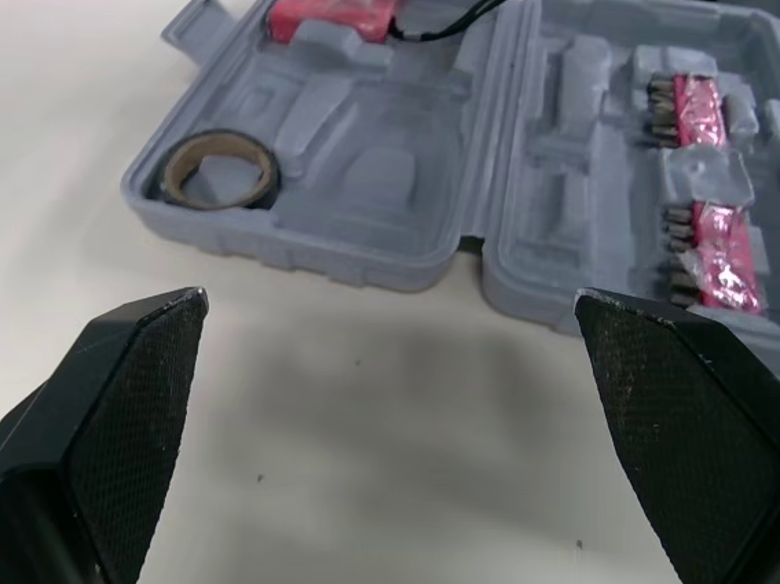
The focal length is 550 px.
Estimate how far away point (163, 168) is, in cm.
20.6
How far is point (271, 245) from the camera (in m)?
0.183
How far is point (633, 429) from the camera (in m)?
0.083
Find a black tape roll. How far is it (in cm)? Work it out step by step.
Position in the image: (191, 151)
Edges: (164, 170), (278, 170)
Span in pixels = 278 - 164 = 114 px
Real span ≈ 4.3 cm
Distance from the camera = focal length * real span / span in pixels = 550 * 4.3 / 114 = 20.7 cm
